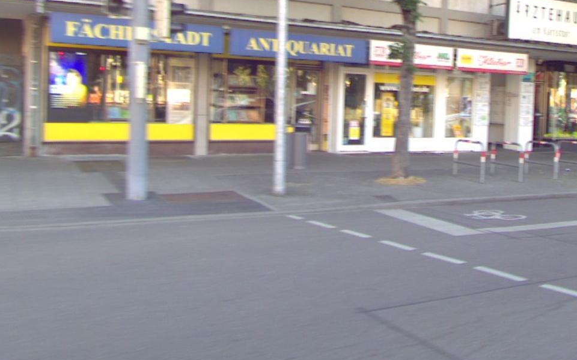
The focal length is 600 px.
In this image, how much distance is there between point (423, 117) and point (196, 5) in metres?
7.58

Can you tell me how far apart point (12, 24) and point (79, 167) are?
7.06m

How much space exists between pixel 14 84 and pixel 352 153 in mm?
8768

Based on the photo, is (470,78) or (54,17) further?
(470,78)

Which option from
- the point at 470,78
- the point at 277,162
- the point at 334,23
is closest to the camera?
the point at 277,162

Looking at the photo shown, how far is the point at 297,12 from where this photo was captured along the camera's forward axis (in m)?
15.0

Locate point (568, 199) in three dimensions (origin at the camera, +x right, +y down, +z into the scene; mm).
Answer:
(4988, 337, 10400)

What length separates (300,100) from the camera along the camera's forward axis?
55.8 ft

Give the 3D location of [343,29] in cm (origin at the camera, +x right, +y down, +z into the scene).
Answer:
(129, -335, 1351)

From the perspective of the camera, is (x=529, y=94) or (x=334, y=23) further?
(x=529, y=94)

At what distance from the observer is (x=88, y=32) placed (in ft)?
37.6

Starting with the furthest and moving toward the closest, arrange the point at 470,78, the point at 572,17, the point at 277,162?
the point at 470,78 → the point at 572,17 → the point at 277,162

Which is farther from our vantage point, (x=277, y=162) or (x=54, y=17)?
(x=54, y=17)

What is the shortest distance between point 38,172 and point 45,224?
152 inches

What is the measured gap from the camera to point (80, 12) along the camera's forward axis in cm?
1134

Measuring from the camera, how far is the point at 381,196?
9.74 metres

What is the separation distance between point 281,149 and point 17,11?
6.53 meters

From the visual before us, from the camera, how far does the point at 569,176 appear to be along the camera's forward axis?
12.9m

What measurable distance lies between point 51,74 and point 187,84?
9.48 ft

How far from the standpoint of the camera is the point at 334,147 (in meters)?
15.8

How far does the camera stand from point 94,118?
1580cm

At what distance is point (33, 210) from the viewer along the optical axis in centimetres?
807

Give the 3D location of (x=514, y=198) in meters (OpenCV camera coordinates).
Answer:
(4.08, 0.32, 10.56)
